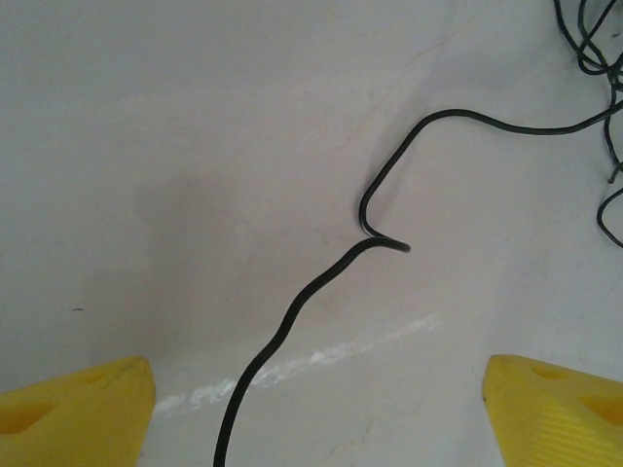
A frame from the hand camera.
Input: Which lies at a shorter distance from the camera: the spot at (130, 99) or the spot at (415, 364)? Use a full sentence.
Output: When the spot at (130, 99) and the spot at (415, 364) are compared by distance to the camera, the closer is the spot at (130, 99).
Input: Which lies at a shorter distance from the camera: the spot at (199, 224) or the spot at (507, 114)? Use a full sentence.
Output: When the spot at (199, 224) and the spot at (507, 114) are compared by distance to the camera, the closer is the spot at (199, 224).
Input: what depth is the spot at (345, 277) at
Use a full sentence.
Output: The distance between the lens and the spot at (345, 277) is 14.6 cm.
Input: depth of the spot at (378, 22)
Use a full sentence.
Output: The spot at (378, 22) lies at roughly 14.4 cm from the camera.
Input: Camera distance of the spot at (348, 301)? Use a full sentence.
Output: The distance between the camera and the spot at (348, 301) comes out to 14.7 cm.
Input: What's the as-the-crow-flies distance from the spot at (378, 22) to the spot at (507, 114)? Use a full sentence.
Output: The distance of the spot at (378, 22) from the spot at (507, 114) is about 6.9 cm.
Input: Kindly provide the distance between the spot at (345, 277) and the spot at (415, 364). Use a full sentence.
Output: The distance of the spot at (345, 277) from the spot at (415, 364) is about 4.9 cm.
